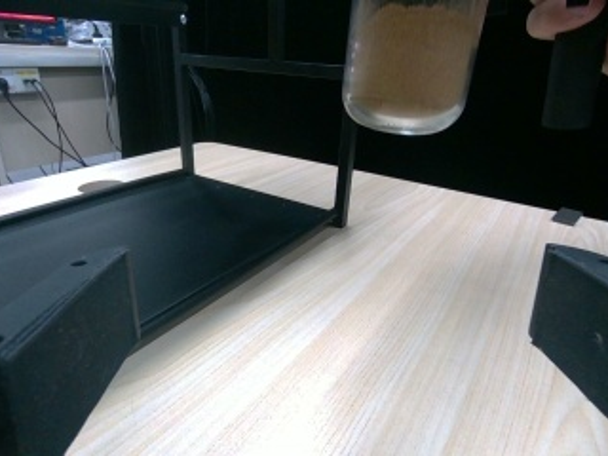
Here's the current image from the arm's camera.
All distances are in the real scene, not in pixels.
Operator: Calculate the distance from the point at (569, 274) to the point at (253, 225).
Robot: 28.3cm.
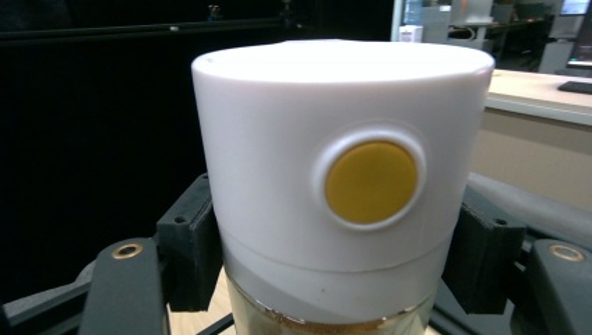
Operator: Calculate the distance from the point at (76, 250) to the point at (87, 64).
Robot: 74.8cm.
